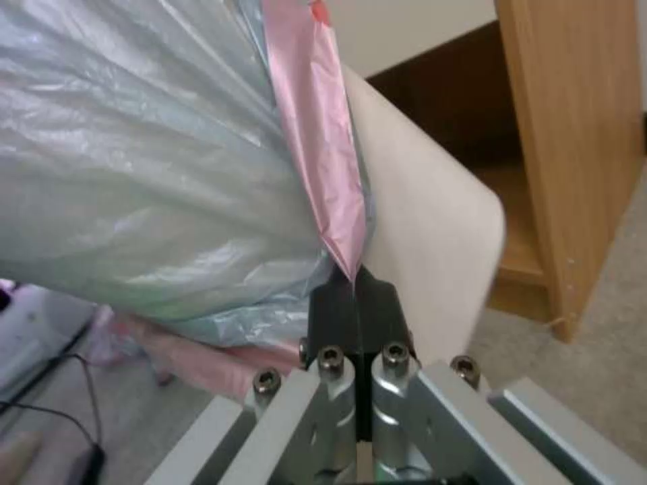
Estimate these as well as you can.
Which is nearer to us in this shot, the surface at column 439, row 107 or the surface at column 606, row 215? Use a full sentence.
From the camera's viewpoint, the closer of the surface at column 439, row 107 and the surface at column 606, row 215 is the surface at column 606, row 215.

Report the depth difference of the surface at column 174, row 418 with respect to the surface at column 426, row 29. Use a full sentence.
The depth gap between the surface at column 426, row 29 and the farther surface at column 174, row 418 is 296 mm.

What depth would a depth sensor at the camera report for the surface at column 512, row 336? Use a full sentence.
The camera sees the surface at column 512, row 336 at a depth of 417 mm.

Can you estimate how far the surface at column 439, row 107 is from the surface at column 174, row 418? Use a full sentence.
As the crow flies, the surface at column 174, row 418 to the surface at column 439, row 107 is 747 mm.

